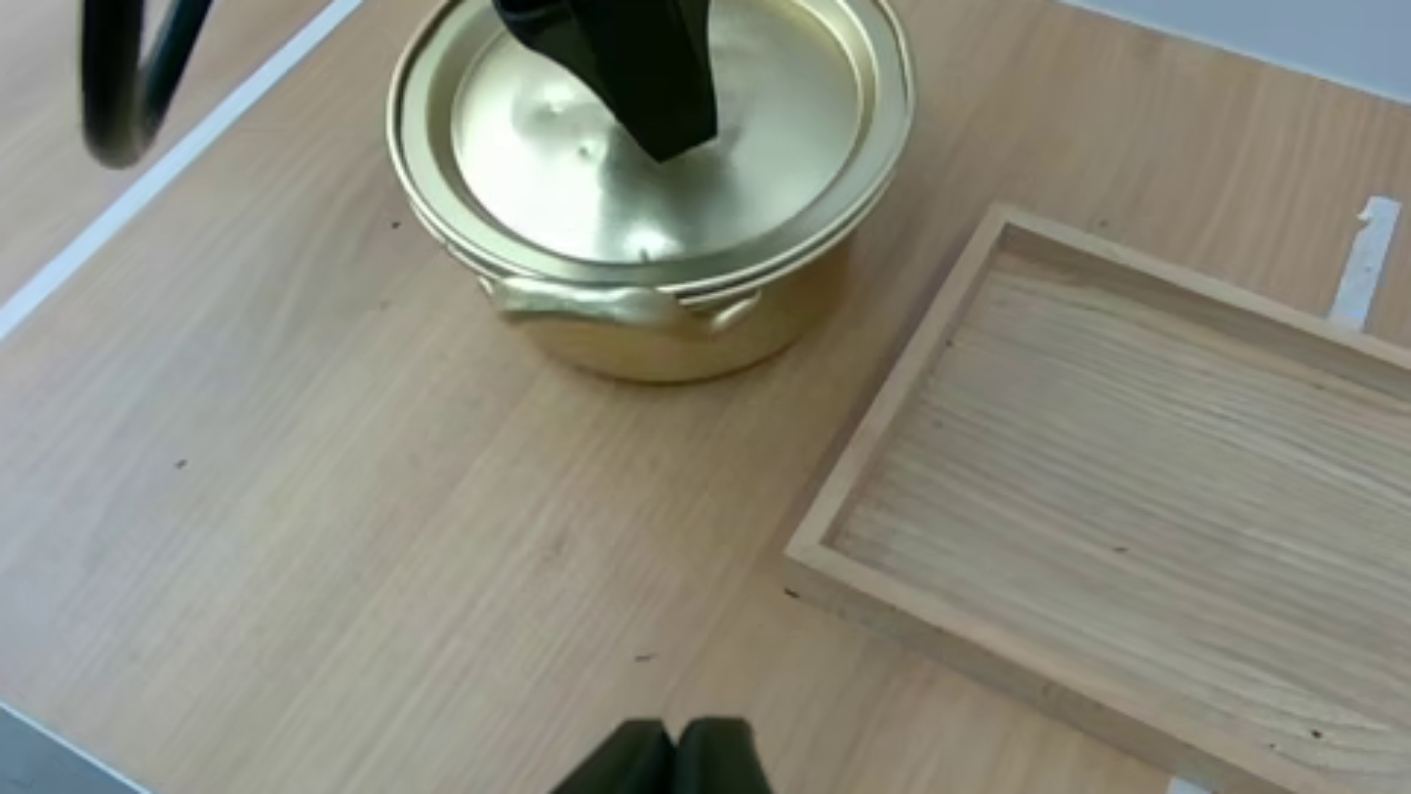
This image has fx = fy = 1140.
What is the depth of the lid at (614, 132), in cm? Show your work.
Real size ≈ 16.6 cm
Edge pixels: (406, 186), (905, 57)
Apparent size = √((905 − 406)² + (186 − 57)²) = 515 px
Depth = focal length × real size / apparent size = 1140 × 16.6 / 515 = 36.7 cm
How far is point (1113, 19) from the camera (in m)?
0.496
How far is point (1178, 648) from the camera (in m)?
0.337
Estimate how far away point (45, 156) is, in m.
0.467
